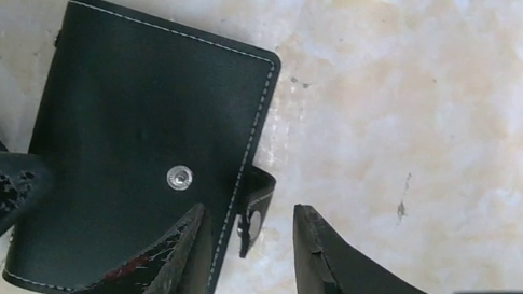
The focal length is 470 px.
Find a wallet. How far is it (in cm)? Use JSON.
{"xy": [156, 97], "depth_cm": 16.5}
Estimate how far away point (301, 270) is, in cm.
11.8
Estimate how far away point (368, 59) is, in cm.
19.7
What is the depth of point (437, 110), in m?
0.21
